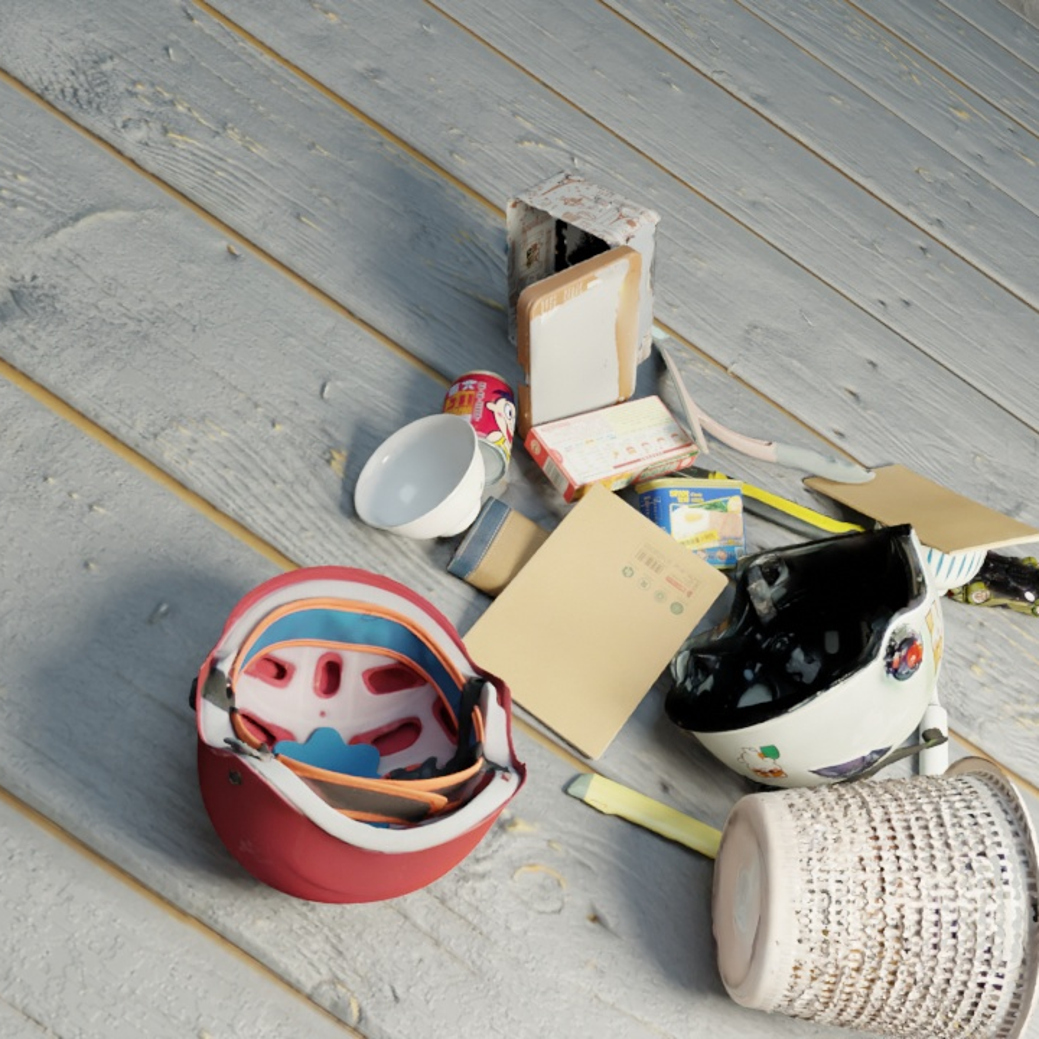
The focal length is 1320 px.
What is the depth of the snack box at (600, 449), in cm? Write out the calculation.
Edges: (539, 467), (686, 428)
Actual size across the line of sight ≈ 14.2 cm
Apparent size = √((686 − 539)² + (467 − 428)²) = 152 px
Distance = focal length × actual size / apparent size = 1320 × 14.2 / 152 = 123.3 cm
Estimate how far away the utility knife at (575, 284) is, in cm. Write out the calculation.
Edges: (514, 298), (650, 298)
Actual size across the line of sight ≈ 14.8 cm
Apparent size = 650 − 514 = 136 px
Distance = focal length × actual size / apparent size = 1320 × 14.8 / 136 = 143.6 cm
